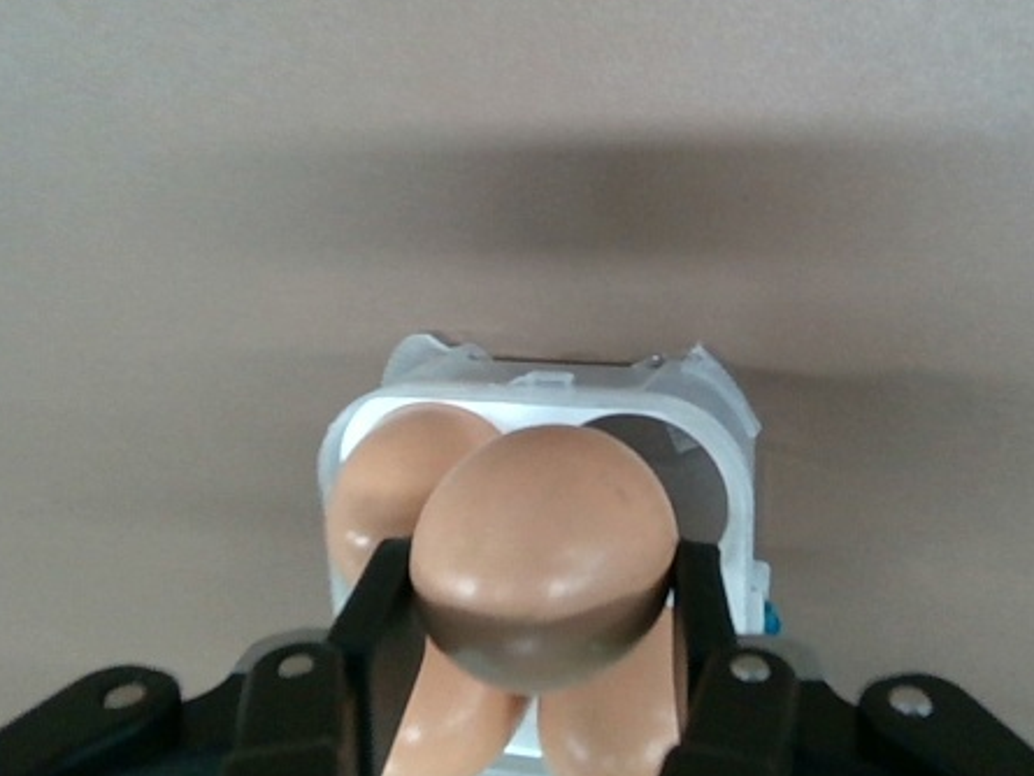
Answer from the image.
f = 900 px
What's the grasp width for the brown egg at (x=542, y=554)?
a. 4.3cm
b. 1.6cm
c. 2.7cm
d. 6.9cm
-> a. 4.3cm
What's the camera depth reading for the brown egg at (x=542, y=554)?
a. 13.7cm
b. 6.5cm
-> a. 13.7cm
